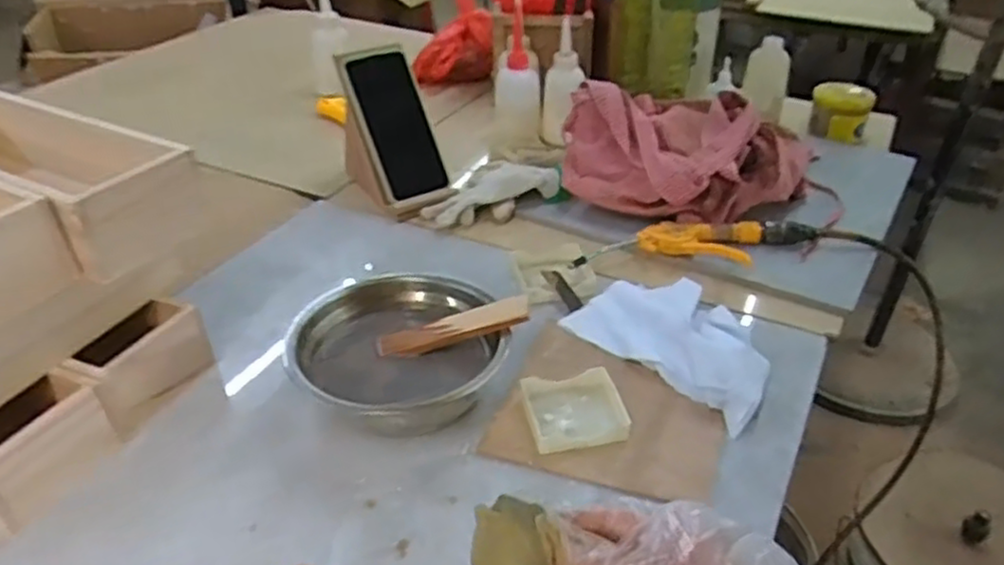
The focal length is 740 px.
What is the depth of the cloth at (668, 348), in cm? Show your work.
Opposite edges: (590, 299), (758, 408)
Real span parallel to the image plane ≈ 18.0 cm
Span in pixels = √((758 - 590)² + (408 - 299)²) = 200 px
Distance = focal length × real span / span in pixels = 740 × 18.0 / 200 = 66.6 cm
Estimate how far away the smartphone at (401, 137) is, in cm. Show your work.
Opposite edges: (364, 51), (421, 207)
Real span parallel to the image plane ≈ 19.3 cm
Span in pixels = √((421 - 364)² + (207 - 51)²) = 166 px
Distance = focal length × real span / span in pixels = 740 × 19.3 / 166 = 86.0 cm
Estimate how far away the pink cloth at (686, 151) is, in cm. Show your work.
Opposite edges: (566, 143), (809, 166)
Real span parallel to the image plane ≈ 28.5 cm
Span in pixels = √((809 - 566)² + (166 - 143)²) = 244 px
Distance = focal length × real span / span in pixels = 740 × 28.5 / 244 = 86.4 cm
